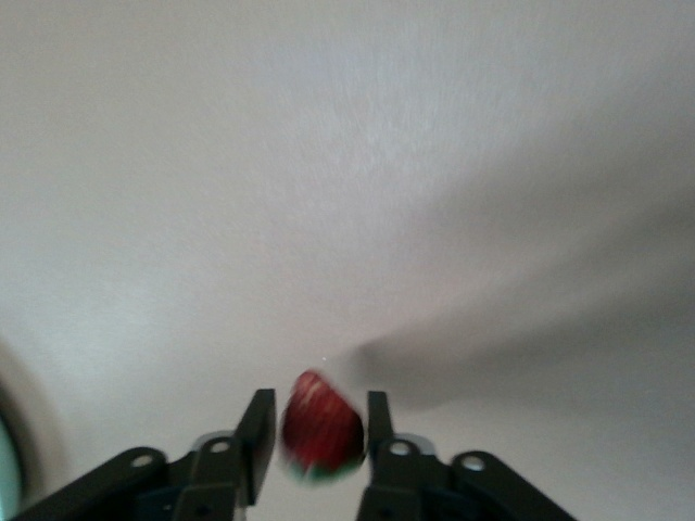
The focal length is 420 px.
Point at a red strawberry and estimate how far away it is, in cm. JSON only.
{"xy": [320, 435], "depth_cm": 13.7}
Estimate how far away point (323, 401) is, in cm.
14.3
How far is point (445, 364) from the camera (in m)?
0.177
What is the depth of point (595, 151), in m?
0.141
